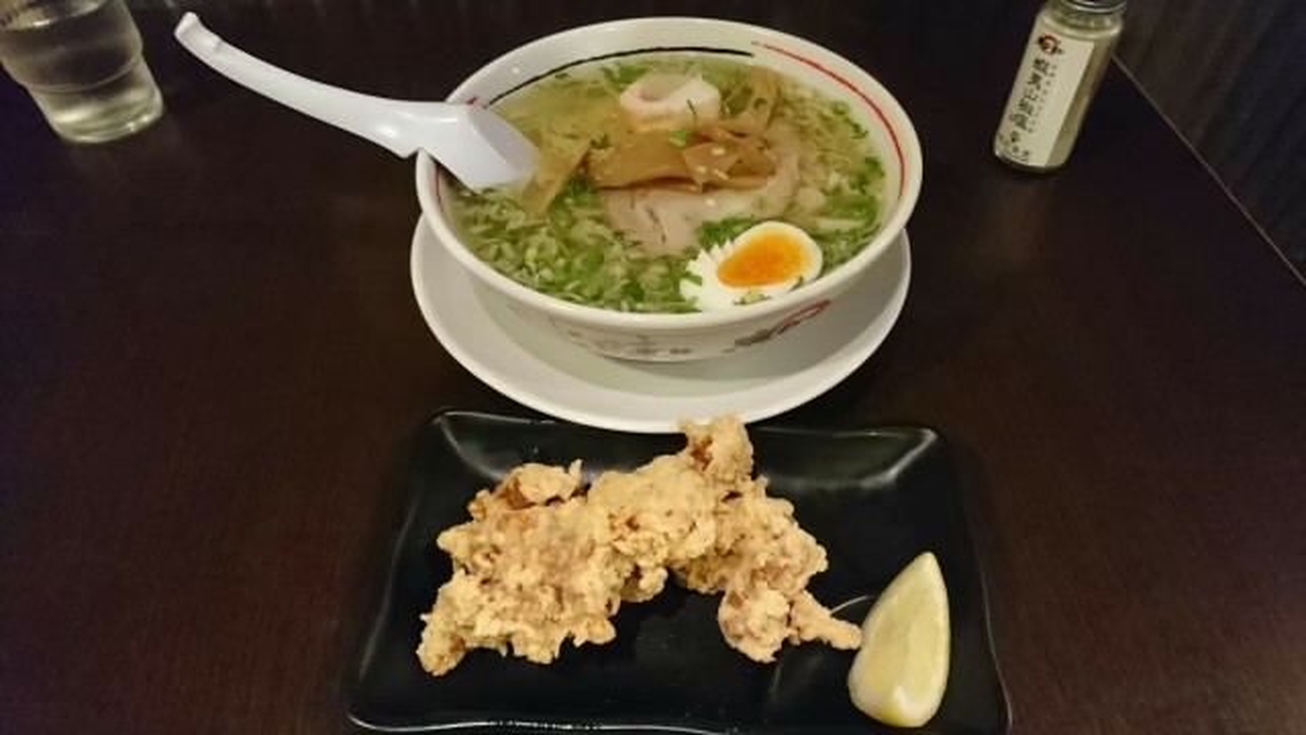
How long is the white plastic soup spoon physically? Roughly is fine.
Approximately 154 mm

Can you estimate how wide the lemon wedge actually is? Roughly is fine.
Approximately 28 mm

How long is the boiled egg half physically? Roughly is fine.
Approximately 56 mm

Depth to the boiled egg half, please. Roughly is fine.
Approximately 463 mm

Can you see whether the white plastic soup spoon or the lemon wedge is farther from the camera?
The white plastic soup spoon

